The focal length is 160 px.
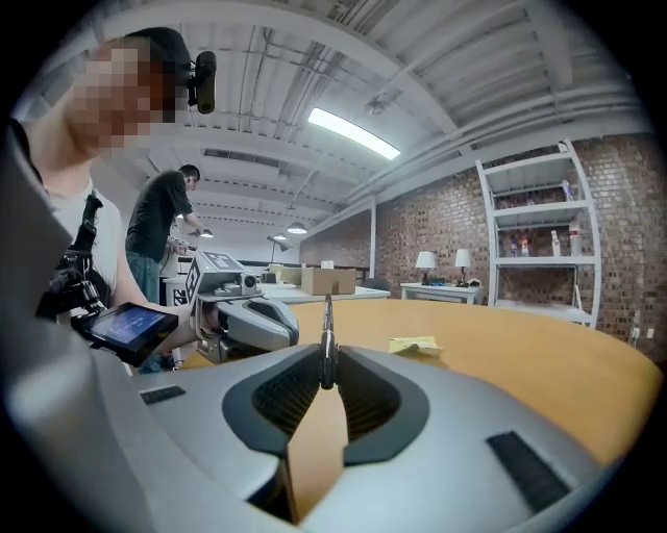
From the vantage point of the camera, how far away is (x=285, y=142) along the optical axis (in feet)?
6.891

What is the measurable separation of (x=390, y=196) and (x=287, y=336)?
129.71 inches

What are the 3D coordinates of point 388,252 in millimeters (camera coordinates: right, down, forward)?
(1115, -247, 2889)

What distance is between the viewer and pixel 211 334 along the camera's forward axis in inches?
6.76

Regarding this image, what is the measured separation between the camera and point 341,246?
435.4cm

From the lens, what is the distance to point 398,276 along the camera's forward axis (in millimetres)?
2633

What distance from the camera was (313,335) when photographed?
0.316 m

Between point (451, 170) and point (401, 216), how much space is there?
110.7 centimetres

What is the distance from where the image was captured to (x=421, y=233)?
2.252 meters

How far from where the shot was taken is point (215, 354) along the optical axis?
16.8cm

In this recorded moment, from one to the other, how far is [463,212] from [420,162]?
94.2cm

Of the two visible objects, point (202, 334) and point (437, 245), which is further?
point (437, 245)

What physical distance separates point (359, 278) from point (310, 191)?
2.475 meters

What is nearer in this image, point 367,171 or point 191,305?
point 191,305

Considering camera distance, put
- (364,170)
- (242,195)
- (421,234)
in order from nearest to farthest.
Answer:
1. (421,234)
2. (364,170)
3. (242,195)

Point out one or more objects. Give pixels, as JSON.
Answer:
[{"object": "pen", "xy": [328, 338]}]

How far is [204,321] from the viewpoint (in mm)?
172

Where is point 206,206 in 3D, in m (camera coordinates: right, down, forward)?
(-3.897, -1.874, 4.106)
